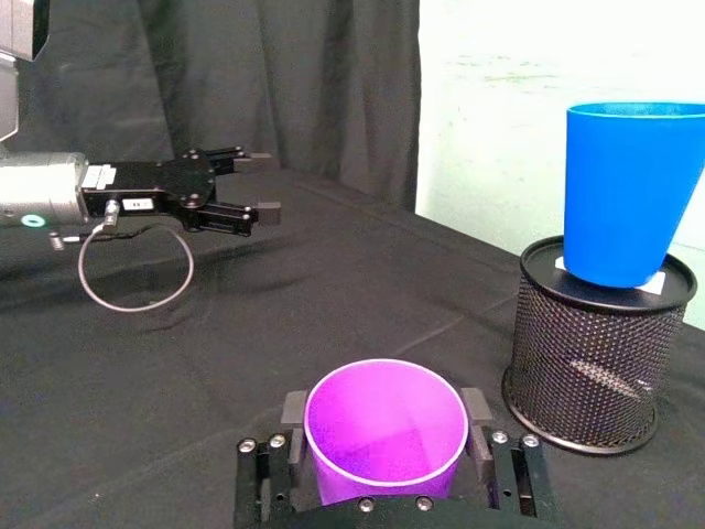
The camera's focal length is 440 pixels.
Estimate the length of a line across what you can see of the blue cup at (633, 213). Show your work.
True size ≈ 9.4 cm
Edges: (632, 288), (636, 103)
Size in pixels = √((636 − 632)² + (288 − 103)²) = 185 px
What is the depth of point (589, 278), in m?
0.219
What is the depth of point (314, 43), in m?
0.797
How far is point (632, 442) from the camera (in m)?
0.241
